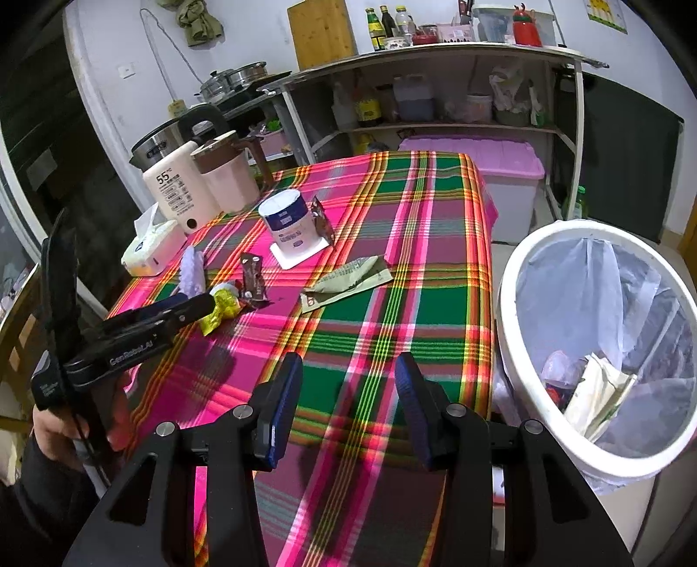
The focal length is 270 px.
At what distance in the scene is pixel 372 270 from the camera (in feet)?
0.765

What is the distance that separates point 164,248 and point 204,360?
278 millimetres

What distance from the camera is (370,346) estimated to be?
18.5 cm

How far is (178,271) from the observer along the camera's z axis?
35.6 cm

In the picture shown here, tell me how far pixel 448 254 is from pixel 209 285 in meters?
0.270

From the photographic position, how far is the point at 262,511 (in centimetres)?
12.0

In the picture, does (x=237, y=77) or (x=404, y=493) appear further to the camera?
(x=237, y=77)

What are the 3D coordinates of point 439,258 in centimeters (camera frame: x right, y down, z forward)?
(8.1, -3.0, 22.2)

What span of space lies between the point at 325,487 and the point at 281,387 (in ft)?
0.283

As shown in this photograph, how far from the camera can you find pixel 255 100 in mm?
785

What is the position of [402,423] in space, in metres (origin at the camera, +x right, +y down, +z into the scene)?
(0.033, 0.076, 0.142)

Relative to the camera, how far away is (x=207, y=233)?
1.336 ft

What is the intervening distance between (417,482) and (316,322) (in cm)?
14.0

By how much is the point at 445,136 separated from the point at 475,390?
43.01 inches

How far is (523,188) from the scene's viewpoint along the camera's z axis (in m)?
0.654

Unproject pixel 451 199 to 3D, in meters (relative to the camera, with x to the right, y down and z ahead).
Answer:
(0.119, -0.106, 0.275)

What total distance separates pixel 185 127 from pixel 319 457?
541 mm

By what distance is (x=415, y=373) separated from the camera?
0.330ft

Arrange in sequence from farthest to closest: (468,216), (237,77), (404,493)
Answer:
(237,77)
(468,216)
(404,493)

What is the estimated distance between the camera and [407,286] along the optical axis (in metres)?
0.212

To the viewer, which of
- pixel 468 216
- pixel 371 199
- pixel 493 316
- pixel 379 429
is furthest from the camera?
pixel 371 199

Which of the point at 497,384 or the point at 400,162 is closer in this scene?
the point at 497,384

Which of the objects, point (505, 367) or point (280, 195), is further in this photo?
point (280, 195)
